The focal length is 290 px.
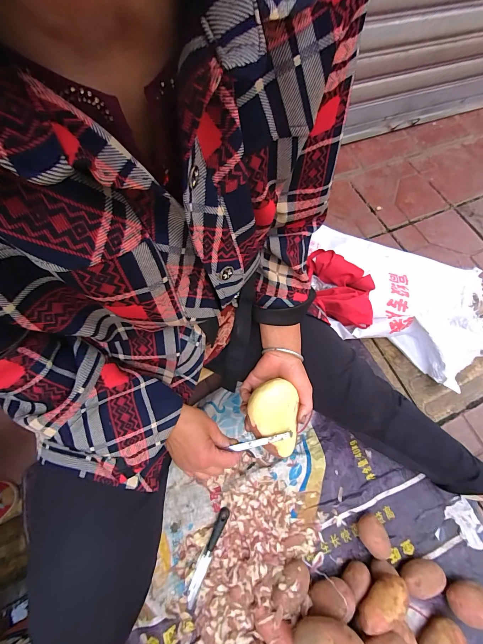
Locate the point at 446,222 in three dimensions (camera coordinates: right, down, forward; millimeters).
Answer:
(761, -369, 1058)

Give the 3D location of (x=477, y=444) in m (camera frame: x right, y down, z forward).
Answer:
(0.617, 0.319, 0.746)

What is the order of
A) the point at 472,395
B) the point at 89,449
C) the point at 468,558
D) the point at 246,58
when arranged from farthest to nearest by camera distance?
1. the point at 472,395
2. the point at 468,558
3. the point at 89,449
4. the point at 246,58

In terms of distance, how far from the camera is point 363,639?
52.6 centimetres

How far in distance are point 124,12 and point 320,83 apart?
13.2 cm

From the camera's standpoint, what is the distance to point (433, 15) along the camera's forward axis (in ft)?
2.933

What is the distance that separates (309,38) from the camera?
18.8 cm

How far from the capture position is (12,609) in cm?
56.9

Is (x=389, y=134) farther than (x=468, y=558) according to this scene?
Yes

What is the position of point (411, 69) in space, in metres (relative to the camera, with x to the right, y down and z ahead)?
(0.590, -0.881, 0.995)

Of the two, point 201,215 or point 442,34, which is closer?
point 201,215

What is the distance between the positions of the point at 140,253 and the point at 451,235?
1199mm

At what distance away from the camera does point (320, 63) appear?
0.198m

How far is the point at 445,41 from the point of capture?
37.83 inches

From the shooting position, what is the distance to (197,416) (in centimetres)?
41.1

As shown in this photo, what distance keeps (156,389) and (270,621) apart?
554mm

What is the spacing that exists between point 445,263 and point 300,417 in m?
0.838

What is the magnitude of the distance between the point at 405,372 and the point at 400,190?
29.05 inches

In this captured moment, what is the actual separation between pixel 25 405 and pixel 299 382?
36.6cm

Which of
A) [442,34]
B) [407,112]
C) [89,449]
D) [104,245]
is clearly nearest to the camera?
[104,245]

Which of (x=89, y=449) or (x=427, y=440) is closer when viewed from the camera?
(x=89, y=449)

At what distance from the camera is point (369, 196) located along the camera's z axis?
1078 mm

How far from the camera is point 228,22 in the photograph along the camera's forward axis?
13.8 centimetres
